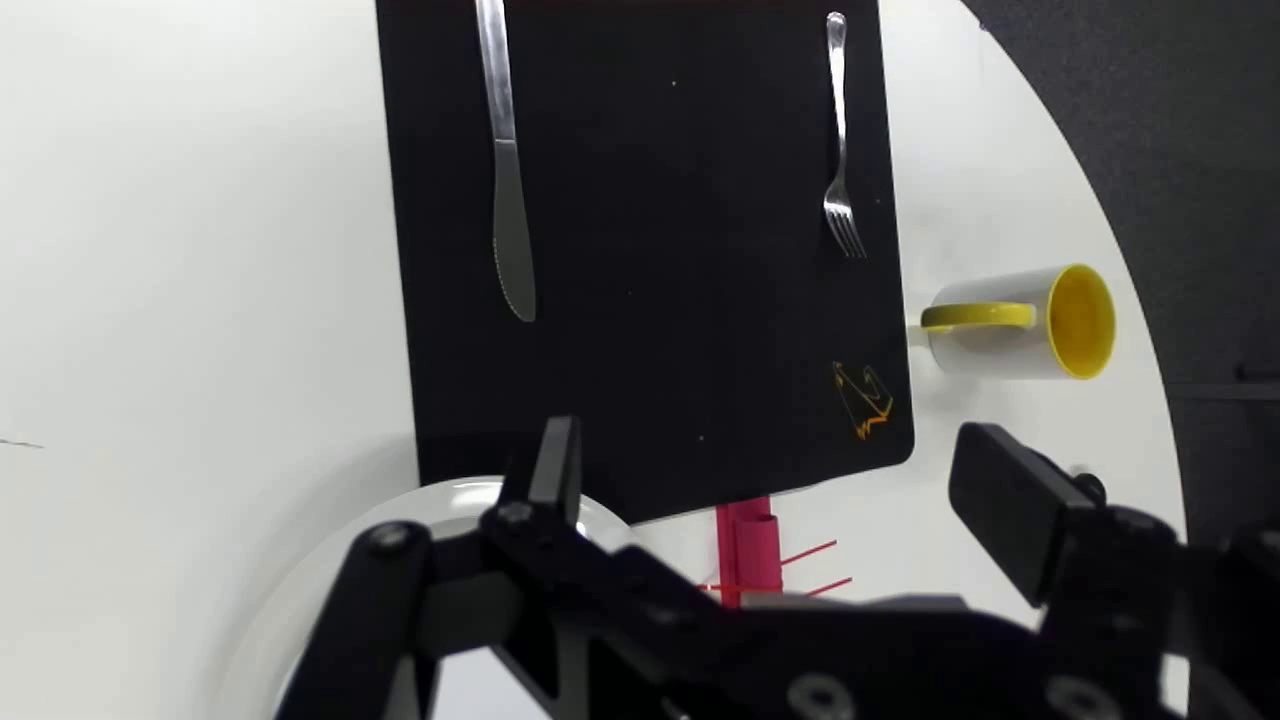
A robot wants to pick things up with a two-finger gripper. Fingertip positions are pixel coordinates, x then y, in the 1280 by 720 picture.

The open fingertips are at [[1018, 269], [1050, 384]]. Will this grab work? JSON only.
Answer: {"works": true}

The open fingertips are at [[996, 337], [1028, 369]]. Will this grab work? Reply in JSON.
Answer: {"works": false, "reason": "too_narrow"}

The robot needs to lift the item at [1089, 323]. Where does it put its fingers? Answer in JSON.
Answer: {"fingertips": [[1040, 263], [1041, 385]]}

